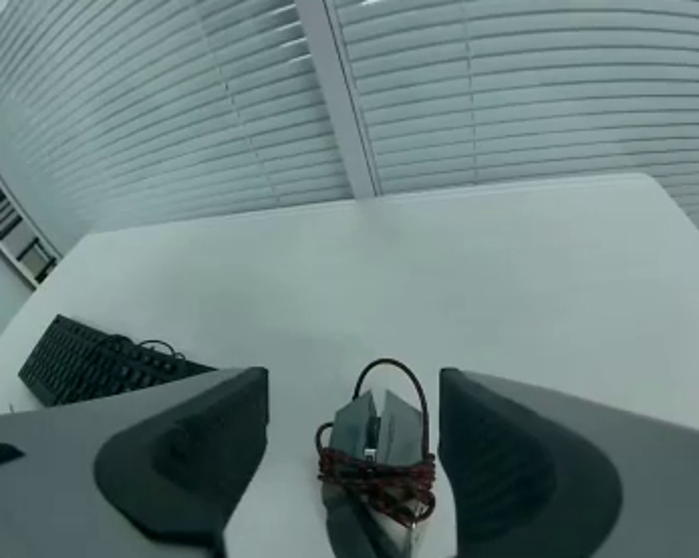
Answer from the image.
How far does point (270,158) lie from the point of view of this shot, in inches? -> 19.0 in
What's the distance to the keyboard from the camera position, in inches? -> 12.5 in
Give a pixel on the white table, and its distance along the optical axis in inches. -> (546,266), 11.5 in
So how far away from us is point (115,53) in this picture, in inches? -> 13.8 in
